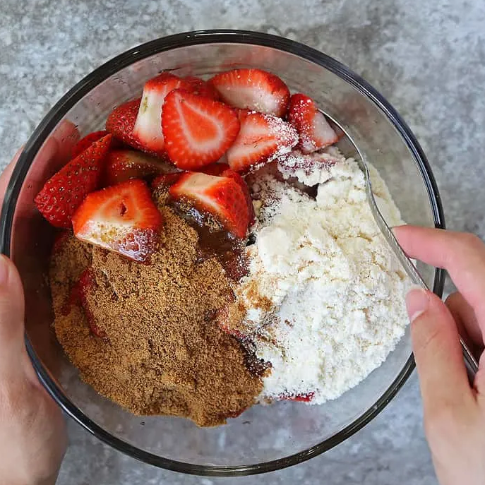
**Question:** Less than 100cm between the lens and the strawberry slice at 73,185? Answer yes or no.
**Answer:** Yes.

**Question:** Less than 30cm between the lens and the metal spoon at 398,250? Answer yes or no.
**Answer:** No.

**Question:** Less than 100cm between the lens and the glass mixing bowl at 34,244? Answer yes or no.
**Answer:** Yes.

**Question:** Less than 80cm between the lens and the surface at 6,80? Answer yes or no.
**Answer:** Yes.

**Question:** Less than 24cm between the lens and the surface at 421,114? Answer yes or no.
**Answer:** No.

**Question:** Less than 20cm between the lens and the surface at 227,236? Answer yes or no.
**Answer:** No.

